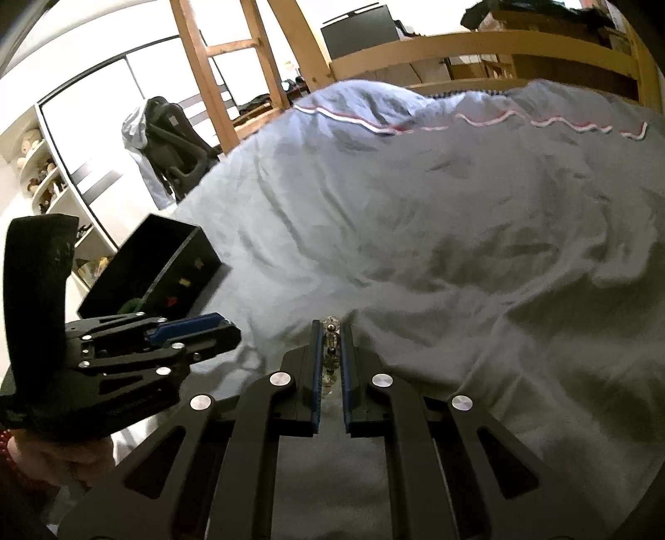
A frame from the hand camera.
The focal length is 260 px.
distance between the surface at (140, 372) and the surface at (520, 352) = 186 mm
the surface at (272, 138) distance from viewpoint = 389 mm
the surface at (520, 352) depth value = 95 mm
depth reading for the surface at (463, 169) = 220 mm
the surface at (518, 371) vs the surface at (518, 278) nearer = the surface at (518, 371)
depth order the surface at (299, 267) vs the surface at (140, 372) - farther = the surface at (299, 267)
